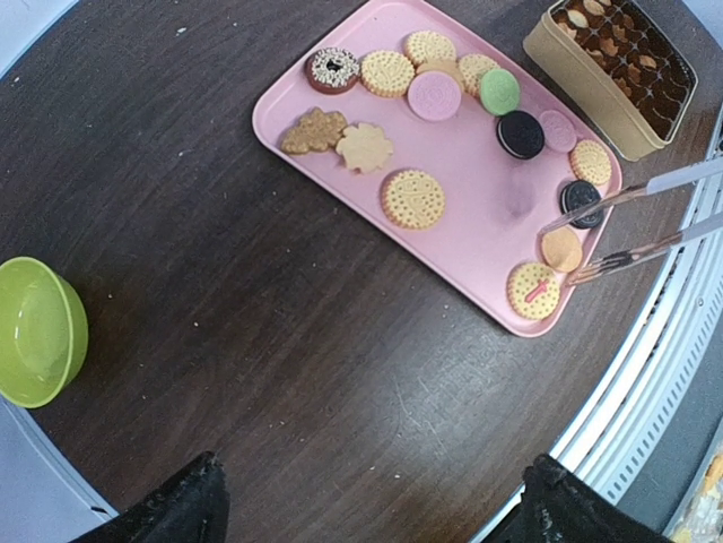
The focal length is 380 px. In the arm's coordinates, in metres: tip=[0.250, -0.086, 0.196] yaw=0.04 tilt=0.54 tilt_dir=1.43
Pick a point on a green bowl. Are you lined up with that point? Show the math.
Green bowl: pixel (43, 322)
Going straight down, the gripper lands at: (347, 379)
Gap right in the image: about -0.267 m
Gap up in the image: about 0.033 m
Image right, in the arm's axes = (cos(yaw), sin(yaw)) = (cos(0.04), sin(0.04)) = (0.999, 0.040)
Image up, in the arm's axes = (-sin(yaw), cos(yaw)) = (-0.040, 0.999)
Move = gap right * image right + gap up * image up = -0.267 * (0.999, 0.040) + 0.033 * (-0.040, 0.999) = (-0.268, 0.022) m
Goal = tip + move = (0.250, -0.086) + (-0.268, 0.022) = (-0.018, -0.064) m
Length of the move = sqrt((-0.268)^2 + 0.022^2) = 0.269 m
Lined up (within 0.02 m)? 0.269 >= 0.02, so no
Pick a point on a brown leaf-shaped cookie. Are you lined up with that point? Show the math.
Brown leaf-shaped cookie: pixel (318, 132)
Going straight down, the gripper lands at: (347, 379)
Gap right in the image: about -0.027 m
Gap up in the image: about 0.188 m
Image right, in the arm's axes = (cos(yaw), sin(yaw)) = (cos(0.04), sin(0.04)) = (0.999, 0.040)
Image up, in the arm's axes = (-sin(yaw), cos(yaw)) = (-0.040, 0.999)
Move = gap right * image right + gap up * image up = -0.027 * (0.999, 0.040) + 0.188 * (-0.040, 0.999) = (-0.034, 0.187) m
Goal = tip + move = (0.250, -0.086) + (-0.034, 0.187) = (0.216, 0.101) m
Length of the move = sqrt((-0.034)^2 + 0.187^2) = 0.190 m
Lined up (within 0.02 m)? 0.190 >= 0.02, so no
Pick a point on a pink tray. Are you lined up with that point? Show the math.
Pink tray: pixel (503, 197)
Going straight down, the gripper lands at: (347, 379)
Gap right in the image: about 0.130 m
Gap up in the image: about 0.149 m
Image right, in the arm's axes = (cos(yaw), sin(yaw)) = (cos(0.04), sin(0.04)) = (0.999, 0.040)
Image up, in the arm's axes = (-sin(yaw), cos(yaw)) = (-0.040, 0.999)
Move = gap right * image right + gap up * image up = 0.130 * (0.999, 0.040) + 0.149 * (-0.040, 0.999) = (0.124, 0.154) m
Goal = tip + move = (0.250, -0.086) + (0.124, 0.154) = (0.374, 0.068) m
Length of the move = sqrt(0.124^2 + 0.154^2) = 0.198 m
Lined up (within 0.02 m)? 0.198 >= 0.02, so no
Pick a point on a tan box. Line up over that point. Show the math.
Tan box: pixel (601, 65)
Going straight down, the gripper lands at: (347, 379)
Gap right in the image: about 0.250 m
Gap up in the image: about 0.299 m
Image right, in the arm's axes = (cos(yaw), sin(yaw)) = (cos(0.04), sin(0.04)) = (0.999, 0.040)
Image up, in the arm's axes = (-sin(yaw), cos(yaw)) = (-0.040, 0.999)
Move = gap right * image right + gap up * image up = 0.250 * (0.999, 0.040) + 0.299 * (-0.040, 0.999) = (0.238, 0.309) m
Goal = tip + move = (0.250, -0.086) + (0.238, 0.309) = (0.488, 0.223) m
Length of the move = sqrt(0.238^2 + 0.309^2) = 0.390 m
Lined up before the move (within 0.02 m)? 0.390 >= 0.02, so no
